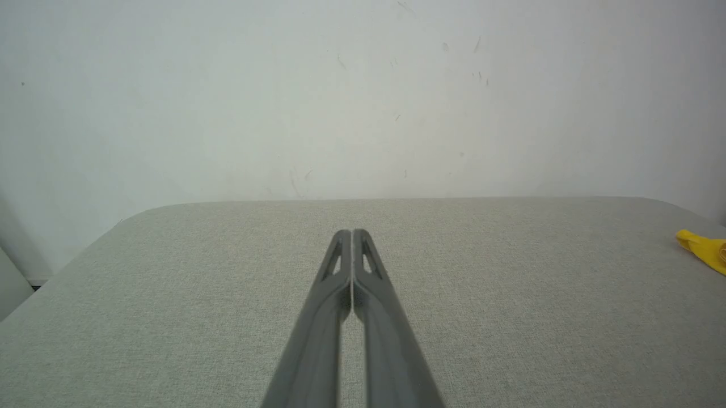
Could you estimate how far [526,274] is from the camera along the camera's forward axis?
31.1cm

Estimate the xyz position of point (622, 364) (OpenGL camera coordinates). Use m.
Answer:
(0.220, -0.143, -0.222)

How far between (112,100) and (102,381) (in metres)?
0.573

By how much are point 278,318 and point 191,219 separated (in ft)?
0.948

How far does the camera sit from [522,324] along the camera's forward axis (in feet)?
0.834

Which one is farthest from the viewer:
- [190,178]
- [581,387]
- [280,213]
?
[190,178]

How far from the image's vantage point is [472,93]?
0.584 metres

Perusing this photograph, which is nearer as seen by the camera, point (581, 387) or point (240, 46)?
point (581, 387)

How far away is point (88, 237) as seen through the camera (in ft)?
2.323

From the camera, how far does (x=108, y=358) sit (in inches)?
9.21

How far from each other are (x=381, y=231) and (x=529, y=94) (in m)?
0.467

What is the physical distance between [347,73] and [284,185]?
28.8 cm

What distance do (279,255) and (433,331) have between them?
20.0 centimetres

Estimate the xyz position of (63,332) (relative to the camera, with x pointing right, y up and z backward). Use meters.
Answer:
(-0.296, -0.136, -0.260)

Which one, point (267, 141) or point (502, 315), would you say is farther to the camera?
point (267, 141)

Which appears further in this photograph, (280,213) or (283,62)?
(283,62)

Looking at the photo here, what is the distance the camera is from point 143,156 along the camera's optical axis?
2.021 ft

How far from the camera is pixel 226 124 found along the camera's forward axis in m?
0.592

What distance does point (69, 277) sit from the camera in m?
0.344

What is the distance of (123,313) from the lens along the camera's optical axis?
0.911 ft

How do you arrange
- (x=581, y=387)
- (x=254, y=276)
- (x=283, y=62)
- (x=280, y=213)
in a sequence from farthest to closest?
(x=283, y=62), (x=280, y=213), (x=254, y=276), (x=581, y=387)

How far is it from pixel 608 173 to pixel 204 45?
964 millimetres

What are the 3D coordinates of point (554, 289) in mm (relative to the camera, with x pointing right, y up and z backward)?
(204, -99, -291)
